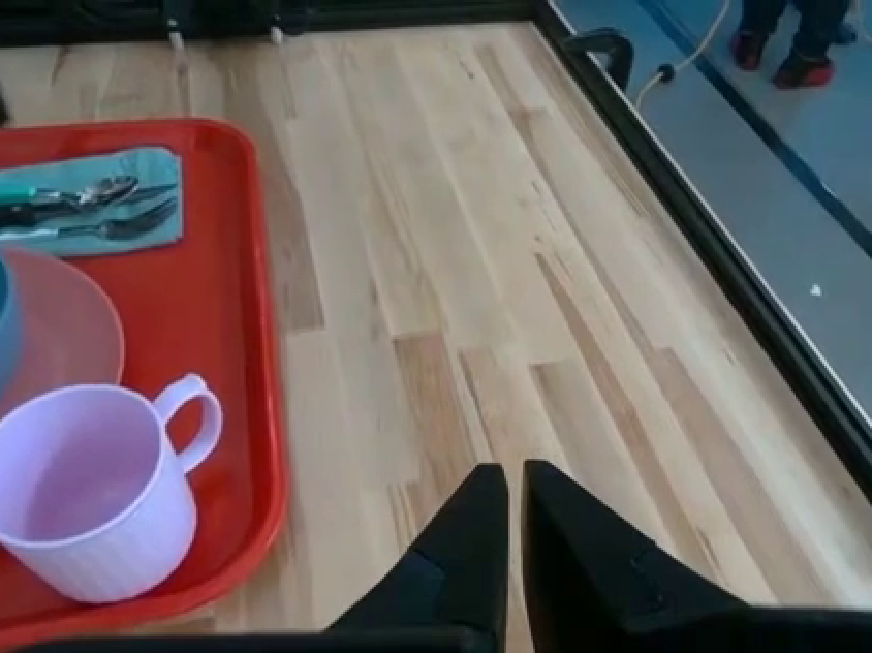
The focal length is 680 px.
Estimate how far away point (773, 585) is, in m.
0.39
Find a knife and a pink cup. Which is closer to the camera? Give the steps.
Knife: at (15, 215), depth ≈ 52.5 cm
Pink cup: at (75, 486), depth ≈ 36.0 cm
Comparison: 36.0 < 52.5
Closer to the camera: pink cup
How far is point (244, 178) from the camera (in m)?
0.56
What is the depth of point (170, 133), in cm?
59.6
